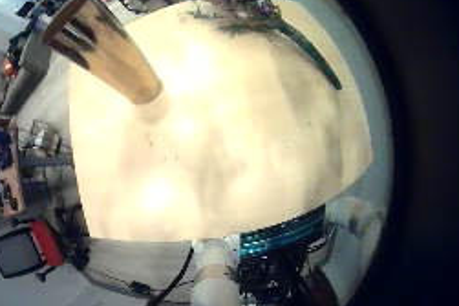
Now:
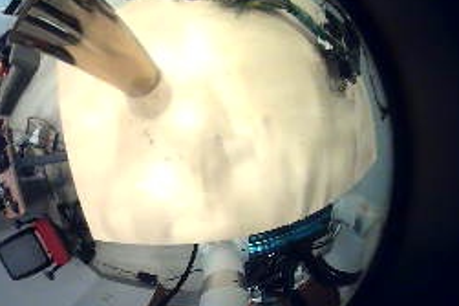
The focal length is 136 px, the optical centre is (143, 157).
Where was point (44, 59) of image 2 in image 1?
[55, 65]
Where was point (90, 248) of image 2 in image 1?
[84, 254]
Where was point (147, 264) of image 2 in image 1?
[140, 274]
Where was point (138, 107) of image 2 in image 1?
[141, 113]
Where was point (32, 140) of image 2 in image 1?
[36, 141]
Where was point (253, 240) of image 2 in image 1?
[245, 242]
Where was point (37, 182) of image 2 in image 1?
[37, 183]
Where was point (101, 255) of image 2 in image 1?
[94, 263]
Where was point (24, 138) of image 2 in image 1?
[28, 139]
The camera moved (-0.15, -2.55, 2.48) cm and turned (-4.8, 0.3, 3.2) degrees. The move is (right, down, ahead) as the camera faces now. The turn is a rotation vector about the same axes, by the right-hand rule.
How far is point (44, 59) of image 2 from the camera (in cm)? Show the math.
In image 1: (55, 65)
Lens distortion: too large to triangulate
Depth by eye ≈ 163.8 cm
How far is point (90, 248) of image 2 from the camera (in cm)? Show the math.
In image 1: (84, 254)
Lens distortion: too large to triangulate
Depth by eye ≈ 144.4 cm
